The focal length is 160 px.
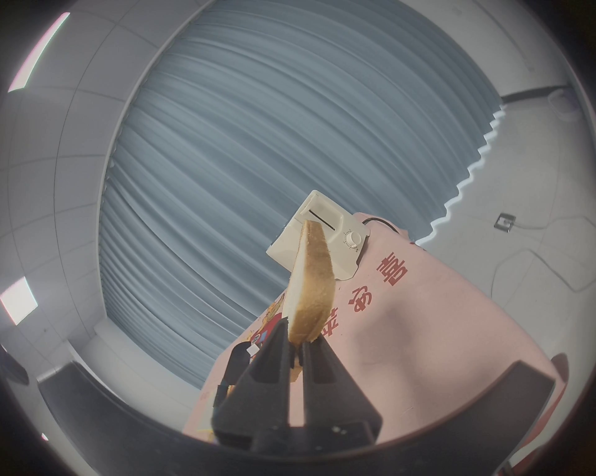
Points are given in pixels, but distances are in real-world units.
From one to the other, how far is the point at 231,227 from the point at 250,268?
332 mm

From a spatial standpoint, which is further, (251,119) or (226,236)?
(226,236)

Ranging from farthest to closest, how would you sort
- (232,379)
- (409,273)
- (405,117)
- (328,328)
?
(405,117), (232,379), (328,328), (409,273)

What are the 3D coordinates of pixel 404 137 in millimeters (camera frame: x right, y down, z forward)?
(694, -660, 826)

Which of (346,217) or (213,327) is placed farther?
(213,327)

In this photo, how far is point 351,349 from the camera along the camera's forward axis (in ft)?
0.595

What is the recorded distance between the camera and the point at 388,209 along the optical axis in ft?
3.241

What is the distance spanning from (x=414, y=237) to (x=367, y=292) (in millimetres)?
1084

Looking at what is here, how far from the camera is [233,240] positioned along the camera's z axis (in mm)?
1103

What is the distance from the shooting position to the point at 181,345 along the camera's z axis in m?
1.634

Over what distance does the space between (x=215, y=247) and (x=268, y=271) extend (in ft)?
1.476

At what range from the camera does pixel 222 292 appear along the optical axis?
3.982 feet

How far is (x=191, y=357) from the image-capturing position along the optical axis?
1703 mm

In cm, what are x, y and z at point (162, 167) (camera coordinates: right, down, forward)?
(-106.1, -55.0, 96.7)

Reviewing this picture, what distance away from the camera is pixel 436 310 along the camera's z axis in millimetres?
122

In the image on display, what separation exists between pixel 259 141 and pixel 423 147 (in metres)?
1.099

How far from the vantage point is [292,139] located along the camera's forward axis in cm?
89.3

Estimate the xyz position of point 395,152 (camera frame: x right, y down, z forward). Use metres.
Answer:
(0.621, -0.552, 0.861)

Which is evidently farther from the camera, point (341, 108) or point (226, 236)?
point (226, 236)

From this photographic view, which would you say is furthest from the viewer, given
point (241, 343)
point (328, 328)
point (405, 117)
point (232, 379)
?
point (405, 117)

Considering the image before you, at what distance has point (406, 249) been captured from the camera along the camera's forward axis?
0.709 ft

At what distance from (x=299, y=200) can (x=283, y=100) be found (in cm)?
65.7

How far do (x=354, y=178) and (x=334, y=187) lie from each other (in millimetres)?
142
